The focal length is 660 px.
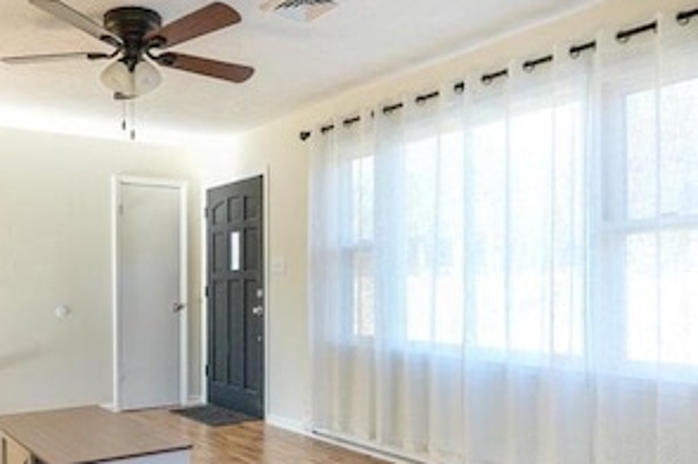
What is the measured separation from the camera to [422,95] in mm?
4212

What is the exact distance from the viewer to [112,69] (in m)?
3.01

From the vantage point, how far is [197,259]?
633cm

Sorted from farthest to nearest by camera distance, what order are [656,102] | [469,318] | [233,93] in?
1. [233,93]
2. [469,318]
3. [656,102]

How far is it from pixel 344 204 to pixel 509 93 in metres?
1.42

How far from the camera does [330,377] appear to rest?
4.73 meters

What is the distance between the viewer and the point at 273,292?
5.39 metres

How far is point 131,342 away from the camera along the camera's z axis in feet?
19.1

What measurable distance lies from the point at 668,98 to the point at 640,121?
0.49 ft

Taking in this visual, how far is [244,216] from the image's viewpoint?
575cm

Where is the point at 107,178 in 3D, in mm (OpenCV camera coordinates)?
(-2203, -475, 5757)

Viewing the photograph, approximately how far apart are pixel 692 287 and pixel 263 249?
328cm

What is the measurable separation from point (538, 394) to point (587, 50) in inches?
66.8

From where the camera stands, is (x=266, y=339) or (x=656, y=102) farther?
(x=266, y=339)

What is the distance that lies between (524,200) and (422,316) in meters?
0.95

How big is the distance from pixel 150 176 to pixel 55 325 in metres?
1.63

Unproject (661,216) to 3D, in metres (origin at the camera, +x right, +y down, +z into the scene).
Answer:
(1.31, -0.04, 3.12)

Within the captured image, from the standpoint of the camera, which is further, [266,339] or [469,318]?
[266,339]

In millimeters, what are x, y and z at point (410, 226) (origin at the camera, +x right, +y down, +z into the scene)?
(345, -18, 4219)

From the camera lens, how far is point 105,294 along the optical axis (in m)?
5.67

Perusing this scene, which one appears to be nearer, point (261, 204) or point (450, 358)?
point (450, 358)

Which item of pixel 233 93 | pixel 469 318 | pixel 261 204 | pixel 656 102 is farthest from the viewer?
pixel 261 204

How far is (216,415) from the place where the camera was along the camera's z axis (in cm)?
558
